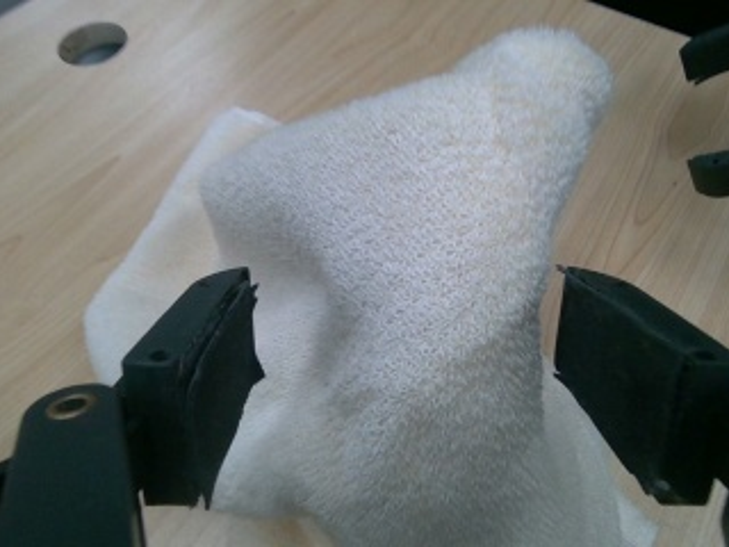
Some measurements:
Q1. Which of the spot at (500, 395) and the spot at (700, 368) is the camera farther from?
A1. spot at (500, 395)

Q2. camera distance: the spot at (657, 74) less than the spot at (504, 395)? (Y/N)
A2. N

Q3. Next: the spot at (554, 283) or the spot at (171, 497), which is closer to the camera?
A3. spot at (171, 497)

